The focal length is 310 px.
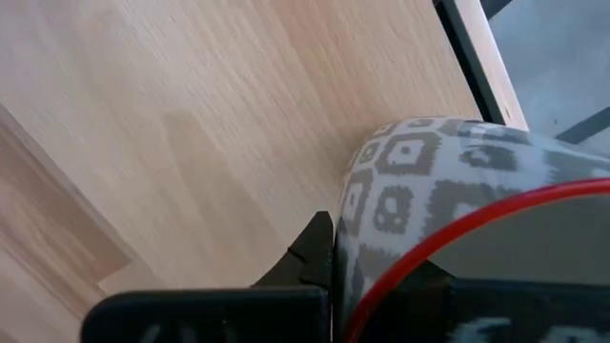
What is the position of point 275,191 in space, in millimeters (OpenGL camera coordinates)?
(-18, -10, -163)

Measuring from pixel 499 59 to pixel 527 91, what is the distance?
107.8 centimetres

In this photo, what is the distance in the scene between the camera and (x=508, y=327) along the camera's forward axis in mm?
36

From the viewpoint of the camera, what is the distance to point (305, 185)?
0.534 feet

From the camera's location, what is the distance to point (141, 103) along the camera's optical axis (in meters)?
0.147

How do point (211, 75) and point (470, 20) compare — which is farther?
point (470, 20)

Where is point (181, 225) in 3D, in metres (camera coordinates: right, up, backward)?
(-0.069, -0.029, -0.165)

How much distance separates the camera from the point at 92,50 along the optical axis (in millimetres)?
139

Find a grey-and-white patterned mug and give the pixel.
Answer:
[448, 191]

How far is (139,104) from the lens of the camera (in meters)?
0.147

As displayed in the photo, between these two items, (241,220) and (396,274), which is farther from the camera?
(241,220)

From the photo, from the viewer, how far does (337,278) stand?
0.259ft

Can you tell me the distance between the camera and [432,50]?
0.148 m

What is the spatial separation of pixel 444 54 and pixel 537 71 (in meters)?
1.159

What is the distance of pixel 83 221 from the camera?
20.7 centimetres

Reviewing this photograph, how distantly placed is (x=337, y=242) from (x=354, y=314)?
2.2cm

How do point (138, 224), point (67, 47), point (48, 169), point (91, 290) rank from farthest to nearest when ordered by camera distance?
1. point (91, 290)
2. point (48, 169)
3. point (138, 224)
4. point (67, 47)
